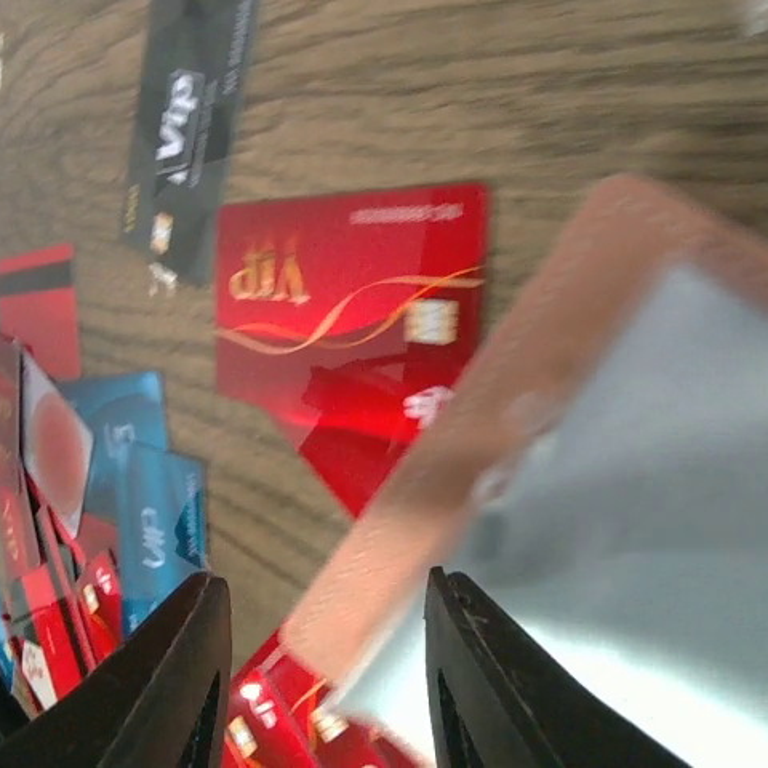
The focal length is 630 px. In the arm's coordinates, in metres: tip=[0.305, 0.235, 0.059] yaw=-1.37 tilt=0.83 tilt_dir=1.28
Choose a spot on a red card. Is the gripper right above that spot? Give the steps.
Red card: at (349, 295)
Where the gripper would land: (385, 583)
Error right in the image: about -0.035 m
Error up in the image: about 0.051 m
Image right, in the arm's axes = (cos(yaw), sin(yaw)) = (cos(-1.37), sin(-1.37)) = (0.199, -0.980)
Image up, in the arm's axes = (-sin(yaw), cos(yaw)) = (0.980, 0.199)
Move = error right * image right + error up * image up = -0.035 * (0.199, -0.980) + 0.051 * (0.980, 0.199) = (0.043, 0.044) m
Target = tip + move = (0.305, 0.235) + (0.043, 0.044) = (0.348, 0.279) m
Distance to move = sqrt(0.043^2 + 0.044^2) = 0.062 m
Lined up (within 0.02 m)? 0.062 >= 0.02, so no
